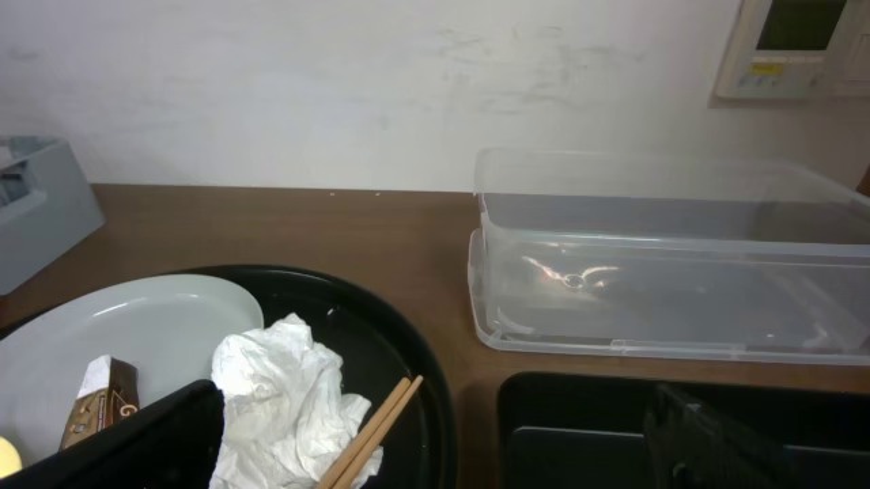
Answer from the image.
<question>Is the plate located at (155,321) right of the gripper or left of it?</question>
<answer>Left, as far as I can tell.</answer>
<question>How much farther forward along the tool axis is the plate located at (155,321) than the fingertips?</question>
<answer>Looks like 22.8 cm.</answer>
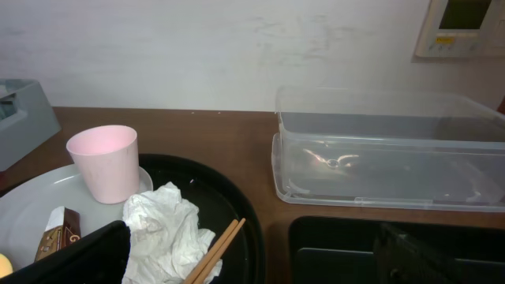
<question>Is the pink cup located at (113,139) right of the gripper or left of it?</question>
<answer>Left, as far as I can tell.</answer>
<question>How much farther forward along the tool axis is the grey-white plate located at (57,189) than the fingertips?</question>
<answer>Looks like 21.9 cm.</answer>
